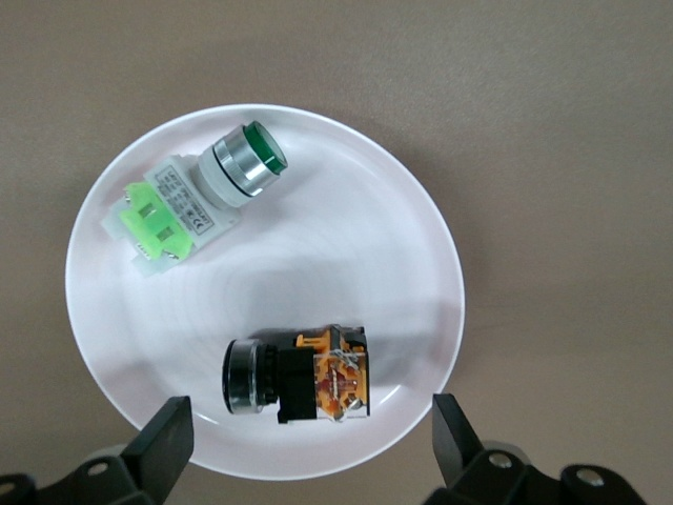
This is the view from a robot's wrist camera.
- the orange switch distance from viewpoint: 7.2 in
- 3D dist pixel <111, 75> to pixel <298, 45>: 3.4 in
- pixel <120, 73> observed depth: 7.1 in
